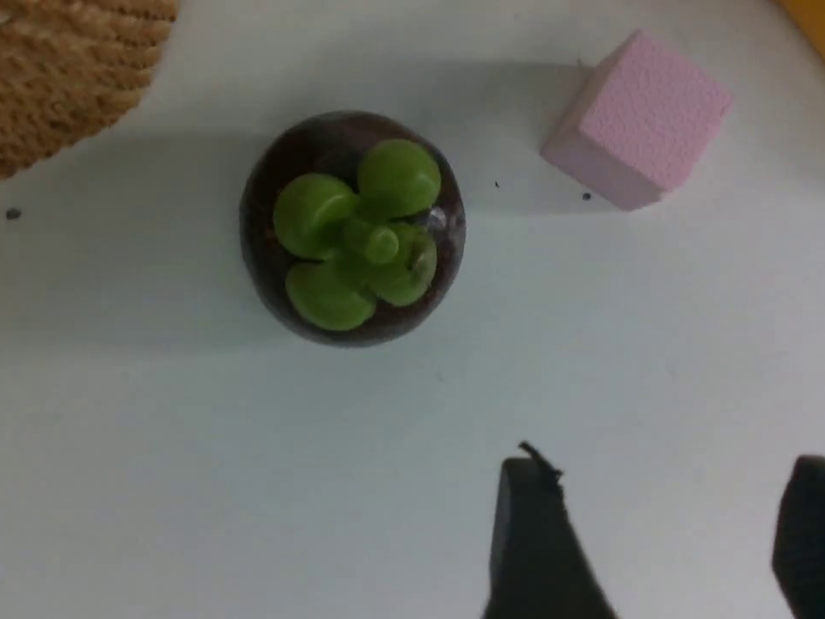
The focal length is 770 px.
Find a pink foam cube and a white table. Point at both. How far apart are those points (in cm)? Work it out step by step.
Pink foam cube: pixel (638, 120), depth ≈ 22.3 cm
White table: pixel (156, 481), depth ≈ 23.2 cm
Gap across the image ≈ 17.5 cm
Depth gap = 23.2 - 22.3 = 0.9 cm
Total distance = √(gap across the image² + depth gap²) = √(17.5² + 0.9²) = 17.5 cm
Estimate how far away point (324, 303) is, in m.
0.186
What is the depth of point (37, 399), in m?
0.229
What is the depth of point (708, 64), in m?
0.272
